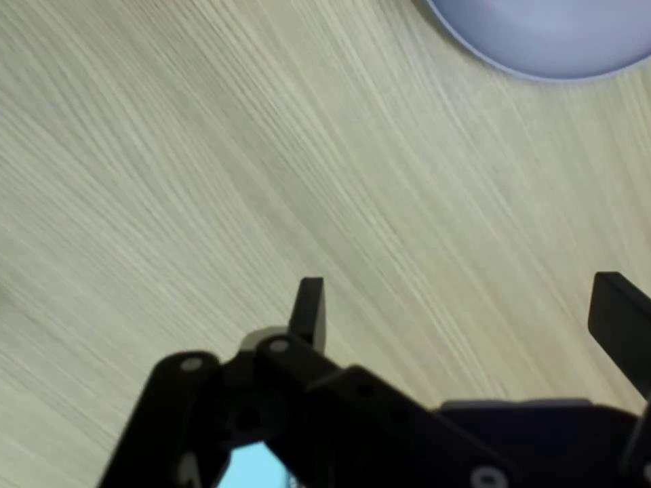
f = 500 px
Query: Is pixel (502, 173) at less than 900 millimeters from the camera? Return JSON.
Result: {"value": true}
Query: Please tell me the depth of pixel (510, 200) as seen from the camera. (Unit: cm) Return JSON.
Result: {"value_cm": 39.1}
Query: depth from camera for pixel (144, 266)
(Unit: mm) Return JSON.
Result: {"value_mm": 383}
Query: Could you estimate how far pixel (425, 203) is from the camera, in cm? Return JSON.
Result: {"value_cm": 38.5}
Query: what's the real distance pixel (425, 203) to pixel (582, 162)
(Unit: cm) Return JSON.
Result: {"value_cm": 13.2}
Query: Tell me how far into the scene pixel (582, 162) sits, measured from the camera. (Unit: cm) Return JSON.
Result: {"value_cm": 38.4}
